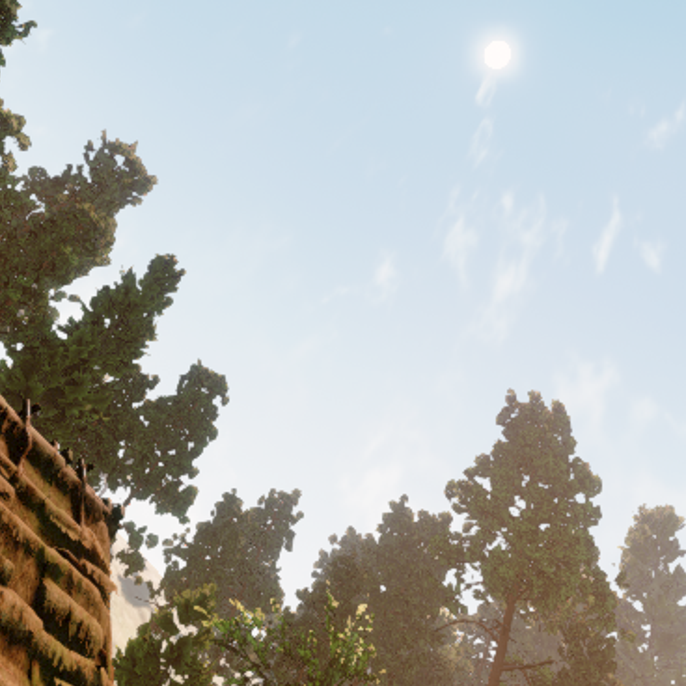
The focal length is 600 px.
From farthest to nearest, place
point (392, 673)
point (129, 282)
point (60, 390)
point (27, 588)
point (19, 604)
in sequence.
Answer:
point (392, 673)
point (129, 282)
point (60, 390)
point (27, 588)
point (19, 604)

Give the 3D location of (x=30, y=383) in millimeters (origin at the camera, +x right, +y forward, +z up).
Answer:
(-23100, 45004, -2778)

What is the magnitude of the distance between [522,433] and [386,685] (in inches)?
1191

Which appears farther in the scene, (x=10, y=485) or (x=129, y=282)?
(x=129, y=282)

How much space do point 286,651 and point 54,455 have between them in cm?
2162

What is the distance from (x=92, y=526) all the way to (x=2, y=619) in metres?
4.19

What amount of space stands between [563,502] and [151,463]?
4165 centimetres

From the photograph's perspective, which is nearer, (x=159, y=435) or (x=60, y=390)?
(x=60, y=390)

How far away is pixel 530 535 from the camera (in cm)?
5886

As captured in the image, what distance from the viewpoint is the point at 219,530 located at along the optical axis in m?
62.4

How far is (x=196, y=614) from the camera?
3806 cm

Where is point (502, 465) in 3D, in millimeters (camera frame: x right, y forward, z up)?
(17793, 67211, -13275)

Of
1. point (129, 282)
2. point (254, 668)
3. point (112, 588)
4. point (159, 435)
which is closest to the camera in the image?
point (112, 588)

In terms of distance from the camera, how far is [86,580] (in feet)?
37.2

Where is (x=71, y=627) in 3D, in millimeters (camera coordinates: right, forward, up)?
(-4431, 10251, -4606)

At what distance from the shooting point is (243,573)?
207ft

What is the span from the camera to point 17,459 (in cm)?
1109

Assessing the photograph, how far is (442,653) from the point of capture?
72155mm

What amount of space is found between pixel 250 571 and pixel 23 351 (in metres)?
35.7

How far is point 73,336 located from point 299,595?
32319mm

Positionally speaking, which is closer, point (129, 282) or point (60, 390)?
point (60, 390)

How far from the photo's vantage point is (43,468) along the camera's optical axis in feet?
39.4

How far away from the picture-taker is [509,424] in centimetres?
7087
